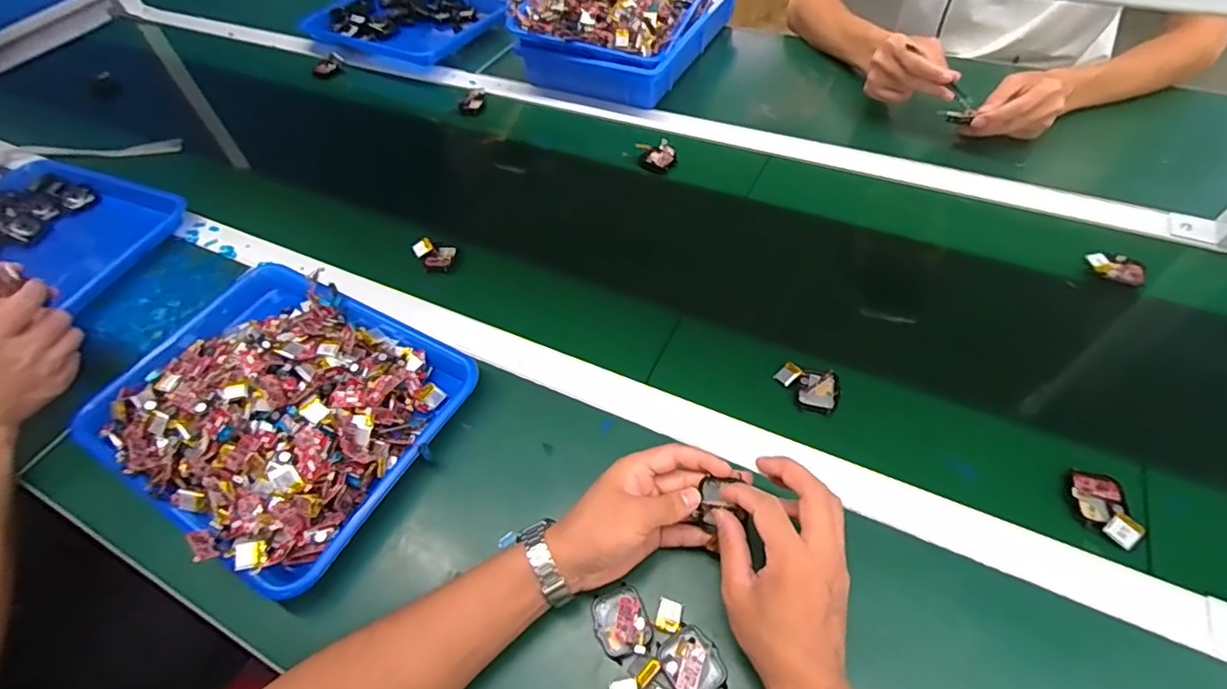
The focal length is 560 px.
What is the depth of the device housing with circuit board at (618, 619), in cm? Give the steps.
Endpoints: (608, 590), (632, 655)
True size ≈ 5.2 cm
Size in pixels = √((632 - 608)² + (655 - 590)²) = 69 px
Distance = focal length × true size / size in pixels = 560 × 5.2 / 69 = 42.2 cm
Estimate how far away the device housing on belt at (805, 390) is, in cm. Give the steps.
Endpoints: (773, 378), (840, 393)
True size ≈ 6.4 cm
Size in pixels = √((840 - 773)² + (393 - 378)²) = 69 px
Distance = focal length × true size / size in pixels = 560 × 6.4 / 69 = 51.9 cm
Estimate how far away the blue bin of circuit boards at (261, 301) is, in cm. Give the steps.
Endpoints: (361, 303), (174, 525)
True size ≈ 28.3 cm
Size in pixels = √((361 - 174)² + (525 - 303)²) = 290 px
Distance = focal length × true size / size in pixels = 560 × 28.3 / 290 = 54.6 cm
